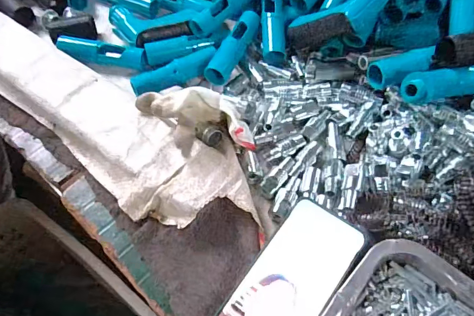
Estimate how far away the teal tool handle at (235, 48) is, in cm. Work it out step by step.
Opposite edges: (256, 13), (210, 83)
Real size ~ 11.0 cm
Size in the image = sqrt((256 - 210)**2 + (83 - 13)**2) = 84 px
Focal length ~ 380 px
Depth = focal length * real size / size in the image = 380 * 11.0 / 84 = 49.8 cm
